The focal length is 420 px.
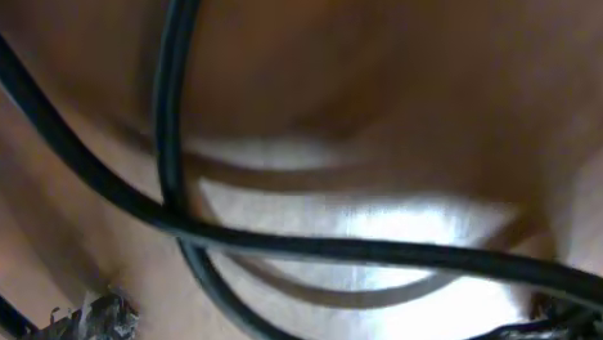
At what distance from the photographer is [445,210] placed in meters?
0.08

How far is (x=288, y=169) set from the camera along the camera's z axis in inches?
3.11

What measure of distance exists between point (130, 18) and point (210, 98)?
0.057ft

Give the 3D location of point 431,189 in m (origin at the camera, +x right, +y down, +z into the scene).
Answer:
(0.025, 0.004, 0.079)

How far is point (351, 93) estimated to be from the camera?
72mm

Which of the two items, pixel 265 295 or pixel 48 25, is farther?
pixel 265 295

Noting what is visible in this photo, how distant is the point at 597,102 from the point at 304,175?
0.176ft

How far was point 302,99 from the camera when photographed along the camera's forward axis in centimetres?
7.3

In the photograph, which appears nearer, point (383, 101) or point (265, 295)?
point (383, 101)

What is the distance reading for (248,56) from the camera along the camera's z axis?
0.231 feet

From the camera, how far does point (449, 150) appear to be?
0.08m

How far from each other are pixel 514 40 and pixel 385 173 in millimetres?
31

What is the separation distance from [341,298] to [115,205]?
5.1 cm

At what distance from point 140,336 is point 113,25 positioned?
0.07 m

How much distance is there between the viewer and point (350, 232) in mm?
85

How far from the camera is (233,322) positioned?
9.4cm

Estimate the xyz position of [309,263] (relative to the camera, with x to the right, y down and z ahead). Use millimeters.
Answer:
(2, 20, 89)

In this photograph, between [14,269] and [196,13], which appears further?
[14,269]

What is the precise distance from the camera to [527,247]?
84mm

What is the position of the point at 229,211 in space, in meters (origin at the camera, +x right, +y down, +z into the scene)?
(-0.014, 0.008, 0.084)

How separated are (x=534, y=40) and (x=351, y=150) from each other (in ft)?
0.12
